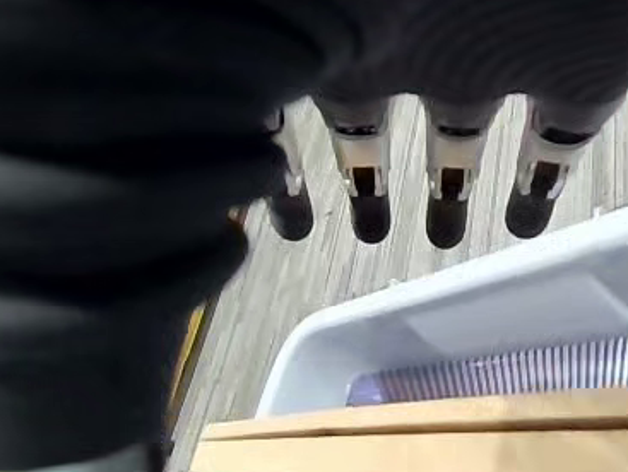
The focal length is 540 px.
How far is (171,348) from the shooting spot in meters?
0.07

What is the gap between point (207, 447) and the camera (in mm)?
255

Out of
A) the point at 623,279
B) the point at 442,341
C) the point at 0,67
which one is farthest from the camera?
the point at 442,341

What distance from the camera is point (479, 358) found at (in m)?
0.32

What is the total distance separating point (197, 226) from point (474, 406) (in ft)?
0.37

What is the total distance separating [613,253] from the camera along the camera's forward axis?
231 millimetres

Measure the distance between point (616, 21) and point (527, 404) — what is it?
98 millimetres

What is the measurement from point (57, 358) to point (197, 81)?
3.4cm

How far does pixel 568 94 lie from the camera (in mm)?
88

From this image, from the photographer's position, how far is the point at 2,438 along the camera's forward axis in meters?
0.07

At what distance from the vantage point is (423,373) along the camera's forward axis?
1.122 feet

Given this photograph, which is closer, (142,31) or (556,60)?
(142,31)

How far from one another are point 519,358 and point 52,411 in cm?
27.7

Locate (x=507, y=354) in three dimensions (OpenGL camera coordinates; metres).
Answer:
(0.114, -0.070, -0.302)

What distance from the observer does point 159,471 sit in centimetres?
9.7

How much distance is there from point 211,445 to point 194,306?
20.2cm

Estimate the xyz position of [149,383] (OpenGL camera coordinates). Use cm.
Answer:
(-2.2, -2.0, -7.4)

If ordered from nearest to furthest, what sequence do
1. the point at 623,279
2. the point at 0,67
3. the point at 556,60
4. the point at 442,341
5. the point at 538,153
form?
the point at 0,67, the point at 556,60, the point at 538,153, the point at 623,279, the point at 442,341

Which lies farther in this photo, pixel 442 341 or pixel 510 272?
pixel 442 341

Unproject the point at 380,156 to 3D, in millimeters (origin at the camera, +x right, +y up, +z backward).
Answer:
(17, 20, -142)

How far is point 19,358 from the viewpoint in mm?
62

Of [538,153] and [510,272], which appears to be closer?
[538,153]

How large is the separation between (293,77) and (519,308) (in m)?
0.25
